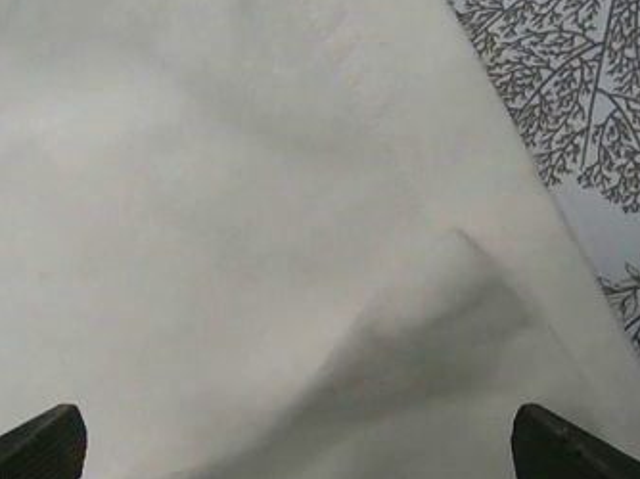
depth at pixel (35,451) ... 12 cm
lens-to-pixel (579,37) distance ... 15 cm
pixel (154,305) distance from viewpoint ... 19 cm
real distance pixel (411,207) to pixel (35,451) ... 9 cm
